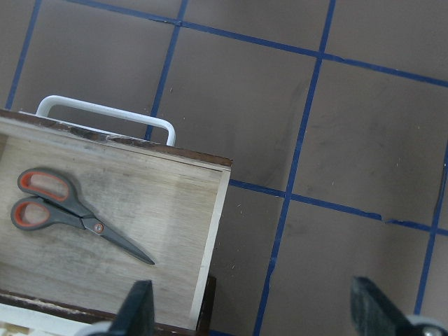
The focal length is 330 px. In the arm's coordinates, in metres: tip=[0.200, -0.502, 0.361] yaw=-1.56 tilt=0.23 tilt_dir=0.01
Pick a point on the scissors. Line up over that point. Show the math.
Scissors: pixel (54, 204)
Where the gripper would land: (236, 234)
Error right in the picture ~ -0.225 m
Error up in the picture ~ 0.050 m
Picture right, in the arm's axes = (cos(yaw), sin(yaw)) = (cos(-1.56), sin(-1.56)) = (0.011, -1.000)
Picture up, in the arm's axes = (-sin(yaw), cos(yaw)) = (1.000, 0.011)
Move = error right * picture right + error up * picture up = -0.225 * (0.011, -1.000) + 0.050 * (1.000, 0.011) = (0.048, 0.226) m
Goal = tip + move = (0.200, -0.502) + (0.048, 0.226) = (0.248, -0.276) m
Distance to move = sqrt(0.048**2 + 0.226**2) = 0.231 m
Lined up already (within 0.02 m)? 0.231 >= 0.02, so no
